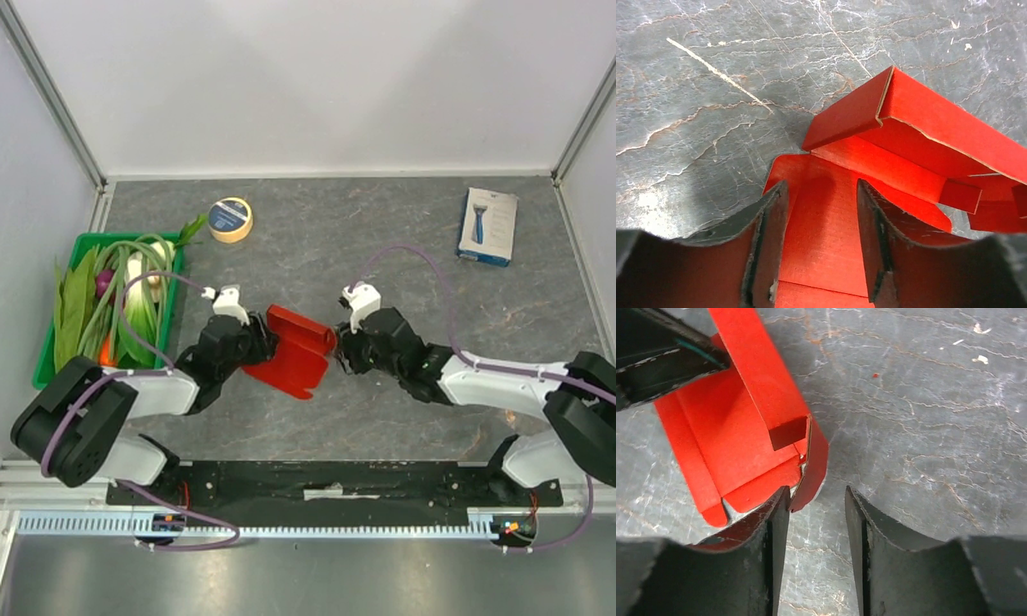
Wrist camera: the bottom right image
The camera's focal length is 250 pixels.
(1) How far left or right of the fingertips is the paper box at (738, 430) (cm)? No need to be exact. Return JSON. Use signs: + is right.
Solution: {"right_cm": -7}
(2) The paper box at (738, 430) — depth (cm)? No need to be exact. Return JSON.
Solution: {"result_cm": 22}
